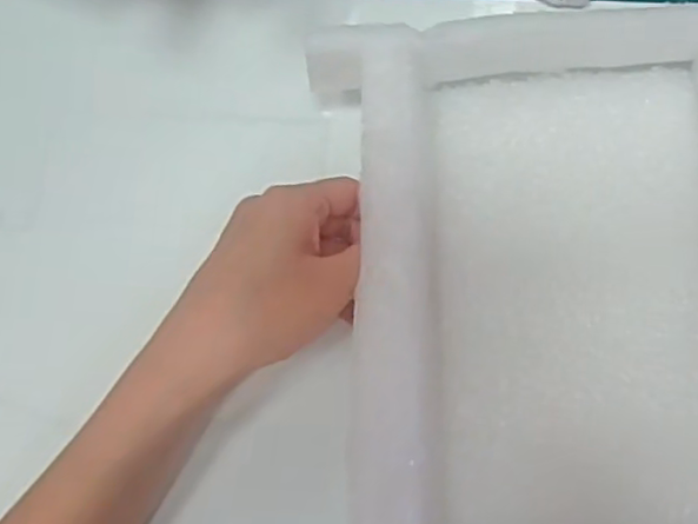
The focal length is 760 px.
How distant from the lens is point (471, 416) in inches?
11.11

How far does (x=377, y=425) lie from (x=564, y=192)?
13.0 centimetres

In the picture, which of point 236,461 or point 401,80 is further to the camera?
point 236,461

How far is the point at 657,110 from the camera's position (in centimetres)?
31.7

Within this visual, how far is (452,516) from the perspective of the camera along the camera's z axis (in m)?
0.272

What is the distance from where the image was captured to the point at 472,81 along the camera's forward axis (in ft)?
1.088

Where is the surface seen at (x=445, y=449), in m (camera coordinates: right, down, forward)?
(0.036, 0.068, 0.278)

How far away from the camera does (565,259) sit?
0.302 m

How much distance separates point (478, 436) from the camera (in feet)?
0.919

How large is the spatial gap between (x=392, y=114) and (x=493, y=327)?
9.1 cm

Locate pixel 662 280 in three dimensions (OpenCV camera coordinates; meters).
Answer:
(0.126, 0.008, 0.292)

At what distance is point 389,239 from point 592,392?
0.098 metres

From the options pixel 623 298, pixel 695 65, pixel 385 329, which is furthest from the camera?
pixel 695 65

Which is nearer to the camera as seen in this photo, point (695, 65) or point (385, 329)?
point (385, 329)

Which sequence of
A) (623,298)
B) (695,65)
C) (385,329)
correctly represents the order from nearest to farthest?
(385,329), (623,298), (695,65)

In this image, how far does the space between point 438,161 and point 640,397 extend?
0.407 feet

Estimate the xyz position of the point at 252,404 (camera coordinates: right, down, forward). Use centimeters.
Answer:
(-3.9, 6.0, 34.0)

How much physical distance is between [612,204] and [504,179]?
1.85 inches

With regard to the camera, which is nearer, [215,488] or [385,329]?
[385,329]

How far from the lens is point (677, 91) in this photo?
319mm

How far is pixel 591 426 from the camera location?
28.0 centimetres

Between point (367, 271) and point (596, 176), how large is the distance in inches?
4.48

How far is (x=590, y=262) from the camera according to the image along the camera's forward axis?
301 mm
